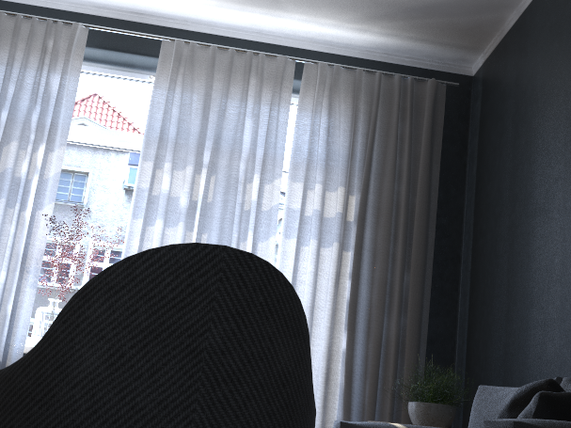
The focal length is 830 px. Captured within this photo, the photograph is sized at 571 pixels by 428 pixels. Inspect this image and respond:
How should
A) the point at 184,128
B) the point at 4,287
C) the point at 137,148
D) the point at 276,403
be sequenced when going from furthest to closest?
the point at 137,148, the point at 184,128, the point at 4,287, the point at 276,403

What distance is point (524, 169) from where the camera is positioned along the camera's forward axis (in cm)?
431

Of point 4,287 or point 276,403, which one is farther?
point 4,287

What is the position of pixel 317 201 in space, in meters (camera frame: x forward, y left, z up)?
(5.07, -0.20, 0.07)

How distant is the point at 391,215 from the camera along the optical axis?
5.04m

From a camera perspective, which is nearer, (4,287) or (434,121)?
(4,287)

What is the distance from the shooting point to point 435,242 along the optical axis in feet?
17.3

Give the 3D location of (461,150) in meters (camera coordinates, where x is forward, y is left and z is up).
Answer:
(5.42, -1.16, 0.42)

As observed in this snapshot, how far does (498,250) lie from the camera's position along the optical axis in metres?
4.56

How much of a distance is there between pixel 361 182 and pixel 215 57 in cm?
119

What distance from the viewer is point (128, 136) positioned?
543 centimetres

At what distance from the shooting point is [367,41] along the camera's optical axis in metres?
5.39

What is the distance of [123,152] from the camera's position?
5.43 m

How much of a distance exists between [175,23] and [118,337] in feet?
14.2

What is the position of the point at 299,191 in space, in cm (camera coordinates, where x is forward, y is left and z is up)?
(507, -9, 14)

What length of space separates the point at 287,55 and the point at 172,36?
75cm

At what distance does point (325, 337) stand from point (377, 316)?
0.33 metres

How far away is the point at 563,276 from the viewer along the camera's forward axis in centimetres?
363

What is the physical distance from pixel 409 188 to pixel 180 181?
1.39 m

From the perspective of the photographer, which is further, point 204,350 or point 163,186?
point 163,186

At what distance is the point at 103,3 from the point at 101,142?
880mm

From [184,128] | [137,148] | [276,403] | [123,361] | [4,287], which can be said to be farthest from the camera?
[137,148]

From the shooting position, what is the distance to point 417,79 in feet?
17.4
